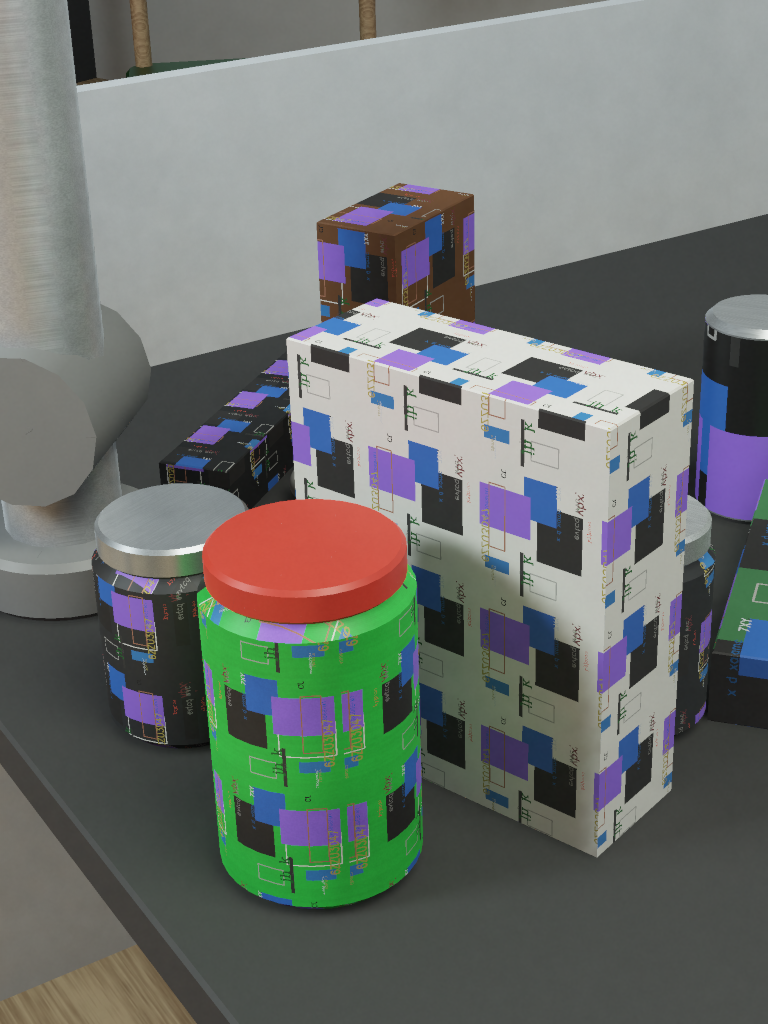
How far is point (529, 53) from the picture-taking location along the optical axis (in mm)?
1477

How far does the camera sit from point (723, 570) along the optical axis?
0.963 meters

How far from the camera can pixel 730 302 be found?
39.21 inches

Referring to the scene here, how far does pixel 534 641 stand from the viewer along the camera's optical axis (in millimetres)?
715

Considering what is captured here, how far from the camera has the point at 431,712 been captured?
2.538 ft

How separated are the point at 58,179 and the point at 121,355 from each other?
0.369ft

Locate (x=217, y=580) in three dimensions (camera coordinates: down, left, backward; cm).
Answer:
(2.6, 6.4, -66.1)

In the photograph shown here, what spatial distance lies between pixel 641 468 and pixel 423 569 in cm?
11.5

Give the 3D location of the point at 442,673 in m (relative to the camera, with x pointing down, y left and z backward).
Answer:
(0.071, -0.026, -0.759)

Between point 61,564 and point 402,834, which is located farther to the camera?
point 61,564

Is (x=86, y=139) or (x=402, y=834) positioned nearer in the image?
(x=402, y=834)

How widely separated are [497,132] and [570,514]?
2.880 ft

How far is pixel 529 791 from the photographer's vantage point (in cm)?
75.1

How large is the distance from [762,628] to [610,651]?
16.1 cm

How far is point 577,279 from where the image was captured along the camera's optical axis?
1.403m

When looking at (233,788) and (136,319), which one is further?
(136,319)

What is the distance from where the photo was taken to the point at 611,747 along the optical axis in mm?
721

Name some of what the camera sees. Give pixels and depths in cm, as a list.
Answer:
- jar (313,701): 66.2 cm
